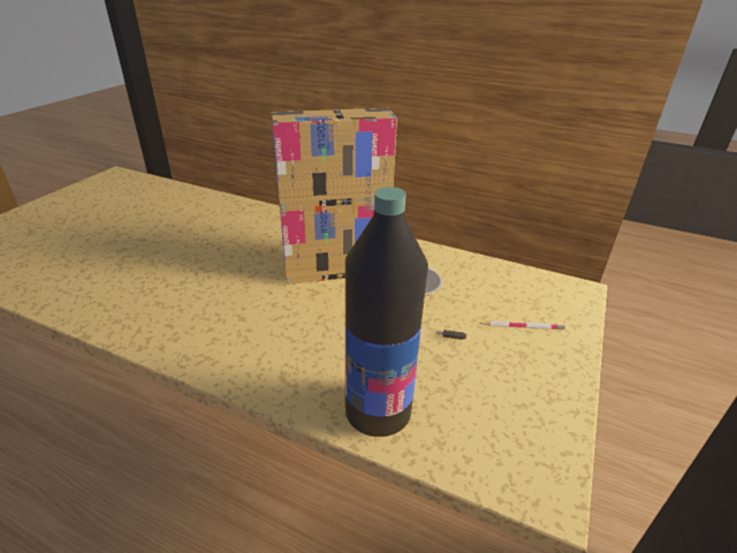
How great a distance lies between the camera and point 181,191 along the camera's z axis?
117.2 centimetres

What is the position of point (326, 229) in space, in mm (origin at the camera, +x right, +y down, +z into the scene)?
(-71, -79, 820)

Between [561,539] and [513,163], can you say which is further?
[513,163]

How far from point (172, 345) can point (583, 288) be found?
710 millimetres

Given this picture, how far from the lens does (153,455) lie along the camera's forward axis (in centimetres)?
148.3

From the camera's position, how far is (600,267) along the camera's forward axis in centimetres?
107.7

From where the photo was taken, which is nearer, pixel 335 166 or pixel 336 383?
pixel 336 383

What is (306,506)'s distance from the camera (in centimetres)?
136.2

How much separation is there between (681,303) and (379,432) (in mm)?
2129

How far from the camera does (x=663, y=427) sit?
1.62 meters

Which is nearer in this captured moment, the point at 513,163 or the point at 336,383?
the point at 336,383

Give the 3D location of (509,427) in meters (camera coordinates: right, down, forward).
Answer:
(0.181, 0.195, 0.620)

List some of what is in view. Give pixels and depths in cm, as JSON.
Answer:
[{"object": "box", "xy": [328, 183], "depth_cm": 77.3}, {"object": "pencil", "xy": [524, 325], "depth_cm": 78.0}, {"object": "bottle", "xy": [382, 318], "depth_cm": 49.5}]

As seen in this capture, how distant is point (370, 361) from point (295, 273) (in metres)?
0.36

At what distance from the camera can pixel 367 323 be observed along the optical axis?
0.50 meters

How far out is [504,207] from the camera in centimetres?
109.8

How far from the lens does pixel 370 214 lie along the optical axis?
821mm

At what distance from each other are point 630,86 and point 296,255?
2.225ft
